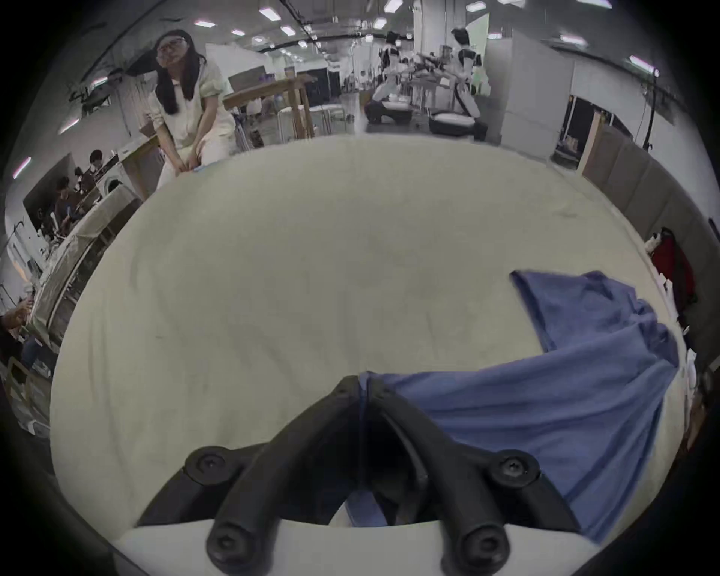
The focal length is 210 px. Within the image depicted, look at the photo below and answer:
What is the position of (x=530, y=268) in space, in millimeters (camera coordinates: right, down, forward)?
(226, -27, 226)

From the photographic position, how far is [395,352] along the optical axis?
0.175 meters

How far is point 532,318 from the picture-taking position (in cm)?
18.3

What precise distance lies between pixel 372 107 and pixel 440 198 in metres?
3.230

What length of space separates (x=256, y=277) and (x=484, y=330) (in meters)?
0.251

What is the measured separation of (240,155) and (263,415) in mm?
785

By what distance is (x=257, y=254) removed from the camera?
0.825 feet

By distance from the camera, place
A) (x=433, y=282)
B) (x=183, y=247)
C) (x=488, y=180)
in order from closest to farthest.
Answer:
(x=433, y=282), (x=183, y=247), (x=488, y=180)

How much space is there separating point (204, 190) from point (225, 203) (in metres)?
0.171

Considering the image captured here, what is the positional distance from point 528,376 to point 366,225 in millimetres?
253

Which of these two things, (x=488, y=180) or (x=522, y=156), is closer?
(x=488, y=180)

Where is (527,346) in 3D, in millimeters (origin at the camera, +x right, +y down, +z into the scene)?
(169, 58, 168)

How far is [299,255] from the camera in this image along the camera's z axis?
24.6 cm

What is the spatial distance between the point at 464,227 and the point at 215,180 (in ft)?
1.981

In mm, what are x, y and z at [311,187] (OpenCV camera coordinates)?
(-89, -184, 353)

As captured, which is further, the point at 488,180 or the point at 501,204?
the point at 488,180

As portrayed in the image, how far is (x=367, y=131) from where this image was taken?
2284 millimetres

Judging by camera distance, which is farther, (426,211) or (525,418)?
(426,211)

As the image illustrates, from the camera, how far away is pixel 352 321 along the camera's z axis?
194mm

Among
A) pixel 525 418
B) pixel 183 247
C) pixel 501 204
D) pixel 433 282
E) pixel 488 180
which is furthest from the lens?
pixel 488 180

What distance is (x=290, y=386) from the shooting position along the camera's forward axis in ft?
0.518

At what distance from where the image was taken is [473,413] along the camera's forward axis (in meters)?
0.132

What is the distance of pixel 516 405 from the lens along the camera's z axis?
12.9 centimetres
